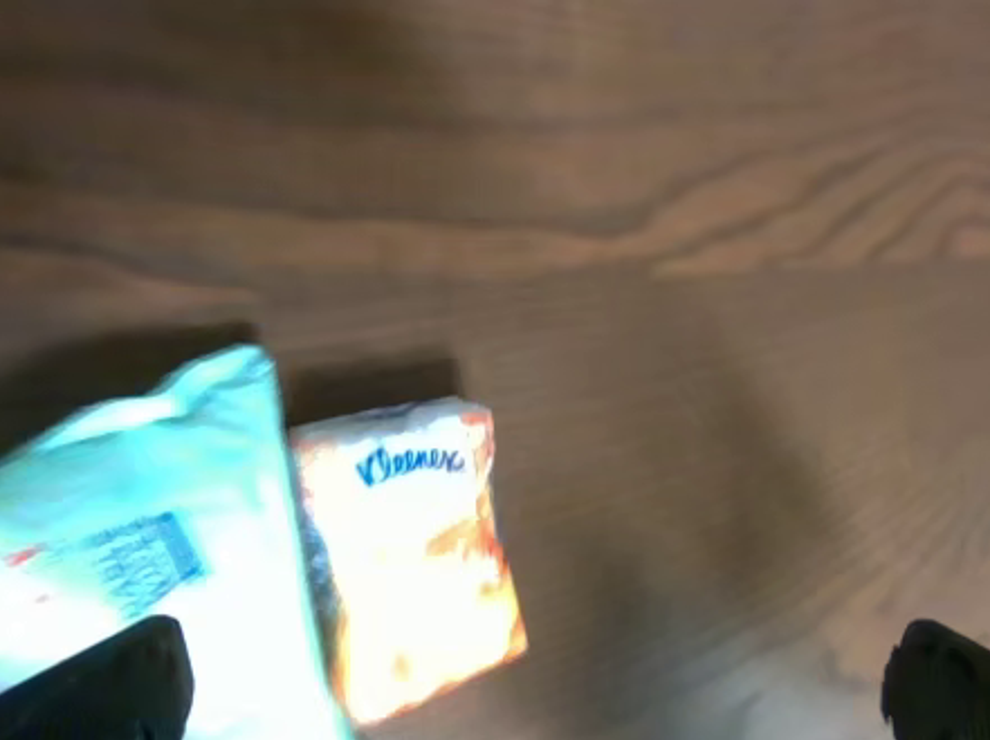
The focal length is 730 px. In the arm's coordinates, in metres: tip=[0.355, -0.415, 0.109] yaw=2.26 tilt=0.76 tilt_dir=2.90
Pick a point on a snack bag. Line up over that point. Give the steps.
Snack bag: pixel (398, 512)
Where the gripper would land: (293, 541)
Gap right in the image ~ 0.024 m
Gap up in the image ~ 0.005 m
Image right, in the arm's axes = (cos(yaw), sin(yaw)) = (cos(2.26), sin(2.26)) = (-0.636, 0.772)
Image up, in the arm's axes = (-sin(yaw), cos(yaw)) = (-0.772, -0.636)
Move = gap right * image right + gap up * image up = 0.024 * (-0.636, 0.772) + 0.005 * (-0.772, -0.636) = (-0.019, 0.015) m
New position = tip + move = (0.355, -0.415) + (-0.019, 0.015) = (0.336, -0.400) m
Distance to move = sqrt((-0.019)**2 + 0.015**2) = 0.024 m
Lined up to begin with (within 0.02 m)? 0.024 >= 0.02, so no
